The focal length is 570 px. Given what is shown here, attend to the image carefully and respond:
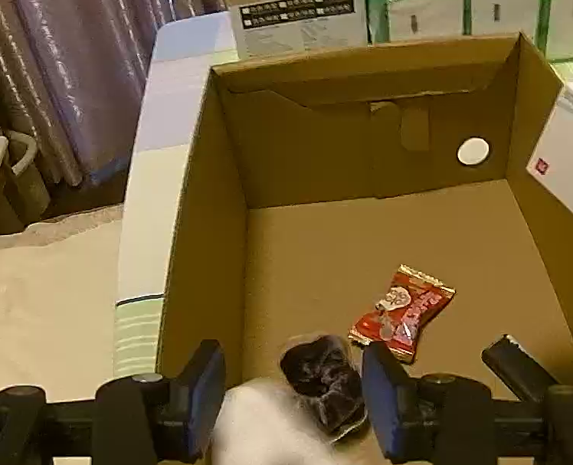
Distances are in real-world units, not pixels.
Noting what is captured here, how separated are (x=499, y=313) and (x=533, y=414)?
278 millimetres

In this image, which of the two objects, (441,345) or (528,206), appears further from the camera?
(528,206)

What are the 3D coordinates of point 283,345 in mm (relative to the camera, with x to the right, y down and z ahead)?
(-2, 72, 358)

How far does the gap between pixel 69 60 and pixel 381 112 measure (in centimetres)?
141.5

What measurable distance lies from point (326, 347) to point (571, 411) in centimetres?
23.1

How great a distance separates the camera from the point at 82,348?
72.4cm

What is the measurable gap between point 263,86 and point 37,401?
30.7cm

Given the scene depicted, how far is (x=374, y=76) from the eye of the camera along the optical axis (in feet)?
1.189

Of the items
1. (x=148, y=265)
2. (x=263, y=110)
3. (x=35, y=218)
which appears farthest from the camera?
(x=35, y=218)

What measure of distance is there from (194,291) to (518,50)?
26.1cm

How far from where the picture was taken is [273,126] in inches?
15.46

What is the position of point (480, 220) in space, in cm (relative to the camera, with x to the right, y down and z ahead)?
(14.4, -0.9, 40.7)

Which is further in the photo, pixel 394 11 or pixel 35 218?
pixel 35 218

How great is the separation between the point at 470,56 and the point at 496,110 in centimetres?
5.2

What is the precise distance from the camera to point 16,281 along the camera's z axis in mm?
832

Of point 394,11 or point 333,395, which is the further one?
point 394,11

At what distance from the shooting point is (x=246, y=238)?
0.428 meters

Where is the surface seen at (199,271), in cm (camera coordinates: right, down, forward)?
(-4.3, 1.9, 28.1)

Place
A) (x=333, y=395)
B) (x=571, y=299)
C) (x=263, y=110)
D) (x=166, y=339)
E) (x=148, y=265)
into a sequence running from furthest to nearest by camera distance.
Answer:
(x=148, y=265)
(x=263, y=110)
(x=571, y=299)
(x=333, y=395)
(x=166, y=339)

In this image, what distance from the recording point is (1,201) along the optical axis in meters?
1.216

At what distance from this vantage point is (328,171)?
16.57 inches

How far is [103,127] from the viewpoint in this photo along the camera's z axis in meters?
1.712

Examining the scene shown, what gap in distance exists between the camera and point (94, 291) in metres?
0.792
